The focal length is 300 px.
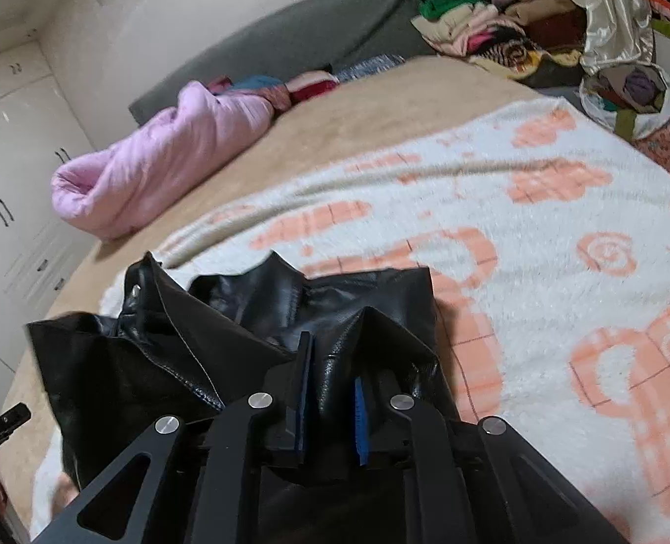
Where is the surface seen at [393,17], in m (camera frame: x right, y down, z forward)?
(0.342, -1.455, 1.260)

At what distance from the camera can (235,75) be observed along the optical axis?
154.1 centimetres

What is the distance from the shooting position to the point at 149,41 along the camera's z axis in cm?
143.5

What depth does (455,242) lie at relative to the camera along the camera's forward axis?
0.926 ft

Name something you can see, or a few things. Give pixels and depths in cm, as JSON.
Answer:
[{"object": "wide bed", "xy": [382, 107], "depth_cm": 75.3}, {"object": "grey headboard", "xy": [284, 38], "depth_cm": 140.8}]

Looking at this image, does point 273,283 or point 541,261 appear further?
point 273,283

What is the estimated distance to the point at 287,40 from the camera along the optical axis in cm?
141.3

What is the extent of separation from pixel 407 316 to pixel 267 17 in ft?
6.804

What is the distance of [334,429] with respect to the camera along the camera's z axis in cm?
8.3

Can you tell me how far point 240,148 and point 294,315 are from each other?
921mm

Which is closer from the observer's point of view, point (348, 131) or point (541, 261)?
point (541, 261)

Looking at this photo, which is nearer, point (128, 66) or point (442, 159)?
point (442, 159)

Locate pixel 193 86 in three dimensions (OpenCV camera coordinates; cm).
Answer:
(-55.7, -73.5, 94.2)

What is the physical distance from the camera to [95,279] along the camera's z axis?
0.773 meters

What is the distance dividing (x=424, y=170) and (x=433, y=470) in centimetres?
40.0

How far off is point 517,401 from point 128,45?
280.4 centimetres

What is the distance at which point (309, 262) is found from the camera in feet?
1.157

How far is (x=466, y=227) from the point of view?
29.1cm
